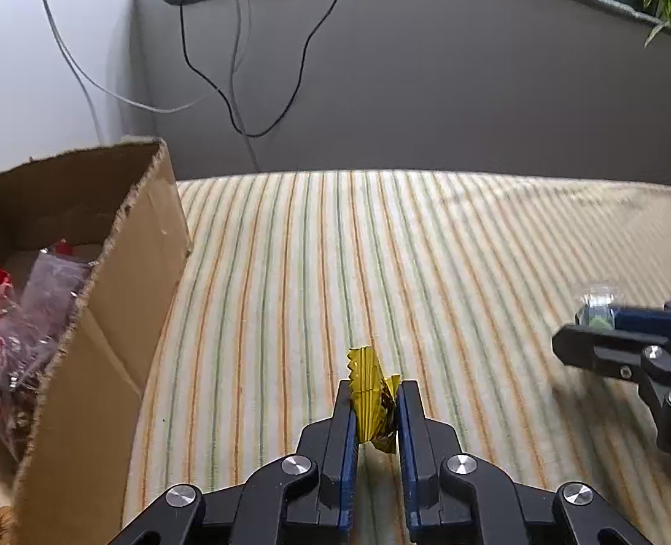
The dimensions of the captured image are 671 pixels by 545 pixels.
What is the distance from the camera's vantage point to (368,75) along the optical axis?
50.5 cm

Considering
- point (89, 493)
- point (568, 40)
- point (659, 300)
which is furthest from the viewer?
point (568, 40)

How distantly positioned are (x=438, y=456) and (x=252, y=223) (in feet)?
0.557

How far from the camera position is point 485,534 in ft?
0.167

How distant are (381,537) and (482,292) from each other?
124 mm

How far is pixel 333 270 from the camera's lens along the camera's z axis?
18.8cm

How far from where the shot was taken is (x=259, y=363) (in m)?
0.151

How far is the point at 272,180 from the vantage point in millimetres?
249

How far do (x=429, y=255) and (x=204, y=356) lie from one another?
123mm

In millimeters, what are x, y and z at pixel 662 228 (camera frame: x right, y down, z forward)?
(262, -42, 220)

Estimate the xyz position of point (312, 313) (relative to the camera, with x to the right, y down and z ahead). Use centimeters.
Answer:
(-1.1, 1.8, 16.9)

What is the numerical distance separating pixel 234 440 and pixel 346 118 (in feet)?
1.726

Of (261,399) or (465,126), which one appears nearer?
(261,399)

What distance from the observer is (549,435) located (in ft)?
0.403

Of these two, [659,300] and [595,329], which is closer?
[595,329]

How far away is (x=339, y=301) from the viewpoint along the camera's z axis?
174mm

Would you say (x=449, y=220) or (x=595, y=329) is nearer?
(x=595, y=329)

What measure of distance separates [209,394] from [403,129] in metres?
0.533

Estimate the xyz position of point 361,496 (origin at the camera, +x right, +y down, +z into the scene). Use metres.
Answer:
(0.007, 0.076, 0.112)

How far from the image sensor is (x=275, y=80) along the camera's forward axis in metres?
0.507

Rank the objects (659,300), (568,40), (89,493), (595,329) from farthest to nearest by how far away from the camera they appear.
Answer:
(568,40) > (659,300) > (595,329) > (89,493)

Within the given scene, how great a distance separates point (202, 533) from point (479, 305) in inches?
5.99

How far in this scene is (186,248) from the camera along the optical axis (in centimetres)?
19.6
